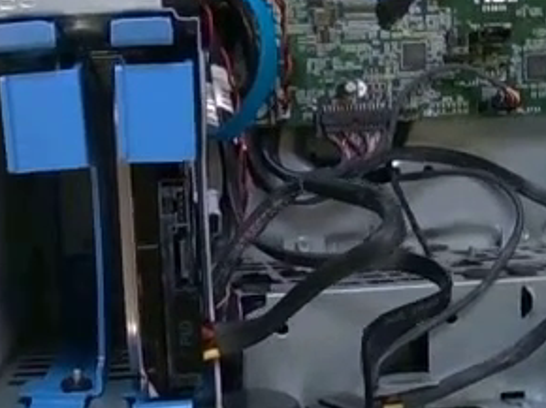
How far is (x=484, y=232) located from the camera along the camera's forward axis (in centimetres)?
37.5

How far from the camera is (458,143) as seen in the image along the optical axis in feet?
1.22

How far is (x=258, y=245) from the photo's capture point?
0.35m

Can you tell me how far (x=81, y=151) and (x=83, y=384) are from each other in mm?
77

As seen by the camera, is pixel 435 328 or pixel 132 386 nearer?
pixel 132 386

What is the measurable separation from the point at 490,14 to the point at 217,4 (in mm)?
152

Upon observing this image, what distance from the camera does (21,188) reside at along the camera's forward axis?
0.30 metres

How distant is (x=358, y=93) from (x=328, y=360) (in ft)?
0.44

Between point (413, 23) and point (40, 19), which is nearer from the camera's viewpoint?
point (40, 19)

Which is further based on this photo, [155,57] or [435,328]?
[435,328]

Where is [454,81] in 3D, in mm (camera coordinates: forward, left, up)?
(357, -82, 56)

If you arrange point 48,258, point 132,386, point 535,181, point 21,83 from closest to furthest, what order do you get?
point 21,83 < point 132,386 < point 48,258 < point 535,181

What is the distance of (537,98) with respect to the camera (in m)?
0.37

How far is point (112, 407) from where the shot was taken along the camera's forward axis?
0.22 metres

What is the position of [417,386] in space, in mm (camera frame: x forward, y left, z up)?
(266, -50, -64)

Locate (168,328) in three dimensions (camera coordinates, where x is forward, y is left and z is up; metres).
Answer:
(0.204, 0.029, -0.034)

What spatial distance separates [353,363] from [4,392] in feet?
0.40

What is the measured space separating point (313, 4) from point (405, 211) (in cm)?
10.2

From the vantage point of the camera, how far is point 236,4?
25.3 centimetres

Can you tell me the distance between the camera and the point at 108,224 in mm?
223

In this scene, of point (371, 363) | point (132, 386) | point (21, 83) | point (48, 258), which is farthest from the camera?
point (48, 258)

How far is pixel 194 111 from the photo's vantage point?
20.2cm

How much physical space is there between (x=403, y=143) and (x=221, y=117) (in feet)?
0.43
